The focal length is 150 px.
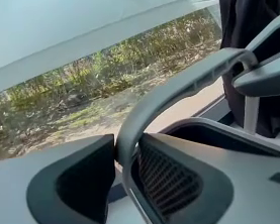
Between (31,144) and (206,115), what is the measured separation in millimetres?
1095

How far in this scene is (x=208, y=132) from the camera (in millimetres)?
271

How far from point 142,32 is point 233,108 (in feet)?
1.089

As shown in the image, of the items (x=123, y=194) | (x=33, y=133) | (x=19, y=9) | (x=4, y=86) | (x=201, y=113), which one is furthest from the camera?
(x=33, y=133)

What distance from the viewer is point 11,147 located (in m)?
0.916

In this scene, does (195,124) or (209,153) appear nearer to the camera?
(209,153)

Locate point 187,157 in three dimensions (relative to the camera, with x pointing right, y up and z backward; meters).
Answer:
(0.023, -0.023, -0.079)

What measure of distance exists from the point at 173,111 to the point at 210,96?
0.158m

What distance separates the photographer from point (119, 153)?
0.357 ft

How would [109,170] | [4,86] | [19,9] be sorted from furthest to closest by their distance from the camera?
[4,86] → [19,9] → [109,170]

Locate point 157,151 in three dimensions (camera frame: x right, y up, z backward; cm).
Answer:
(1.0, -2.3, -9.2)

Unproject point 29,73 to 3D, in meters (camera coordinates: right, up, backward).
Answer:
(-0.237, 0.070, -0.273)

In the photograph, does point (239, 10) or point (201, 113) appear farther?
point (201, 113)

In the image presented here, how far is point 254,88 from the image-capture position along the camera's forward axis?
13.4cm

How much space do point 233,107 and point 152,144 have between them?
0.411 meters

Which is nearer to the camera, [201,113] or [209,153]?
[209,153]

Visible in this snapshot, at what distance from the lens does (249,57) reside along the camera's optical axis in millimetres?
135

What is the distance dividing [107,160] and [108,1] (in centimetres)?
33.4

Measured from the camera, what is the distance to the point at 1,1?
0.187m

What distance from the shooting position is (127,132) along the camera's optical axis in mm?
108

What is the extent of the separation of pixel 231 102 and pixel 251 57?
30.6 cm

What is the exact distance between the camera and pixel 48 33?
10.11 inches

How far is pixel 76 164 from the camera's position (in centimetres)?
7.3
